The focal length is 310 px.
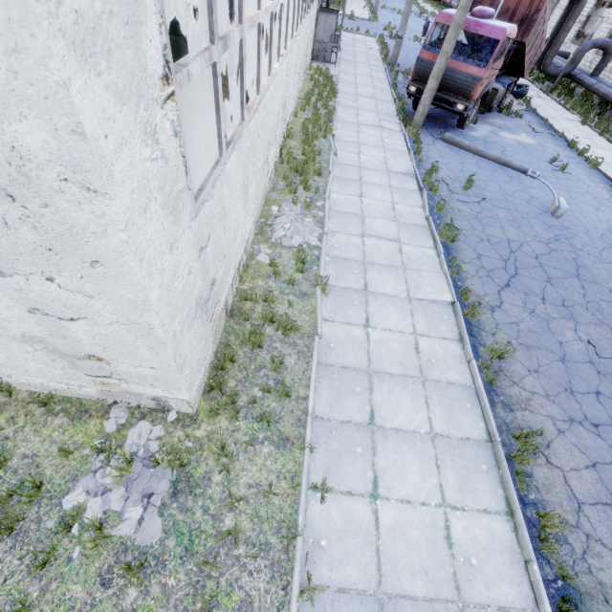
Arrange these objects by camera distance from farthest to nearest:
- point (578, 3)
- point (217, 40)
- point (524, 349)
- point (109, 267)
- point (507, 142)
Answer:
point (578, 3) > point (507, 142) > point (524, 349) > point (217, 40) > point (109, 267)

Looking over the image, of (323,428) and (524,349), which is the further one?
(524,349)

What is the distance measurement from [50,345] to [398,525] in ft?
16.1

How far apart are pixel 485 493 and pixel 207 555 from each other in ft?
13.0

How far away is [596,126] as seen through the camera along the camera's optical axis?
17750 mm

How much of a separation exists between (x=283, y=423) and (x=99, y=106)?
435 centimetres

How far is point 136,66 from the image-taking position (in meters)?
1.94

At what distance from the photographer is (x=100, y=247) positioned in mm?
2221

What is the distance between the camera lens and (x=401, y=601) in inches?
144

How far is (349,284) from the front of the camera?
6.96 meters

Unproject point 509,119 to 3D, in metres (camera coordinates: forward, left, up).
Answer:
(16.86, -11.20, 10.30)

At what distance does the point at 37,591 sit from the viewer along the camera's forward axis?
3.31 meters

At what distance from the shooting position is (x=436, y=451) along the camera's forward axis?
4.84 m

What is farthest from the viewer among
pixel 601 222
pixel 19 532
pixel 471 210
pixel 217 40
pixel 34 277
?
pixel 601 222

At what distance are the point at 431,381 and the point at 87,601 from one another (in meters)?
5.54

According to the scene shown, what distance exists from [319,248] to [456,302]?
3.41 meters

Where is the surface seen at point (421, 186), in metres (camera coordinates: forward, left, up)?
(10.16, -3.83, 3.95)

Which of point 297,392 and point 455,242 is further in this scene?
point 455,242

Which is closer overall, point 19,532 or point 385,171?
point 19,532

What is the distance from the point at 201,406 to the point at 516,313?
23.2 feet

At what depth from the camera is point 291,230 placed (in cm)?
760

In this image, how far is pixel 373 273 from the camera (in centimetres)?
730

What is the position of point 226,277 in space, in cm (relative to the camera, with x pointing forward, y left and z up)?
(534, 139, 49)
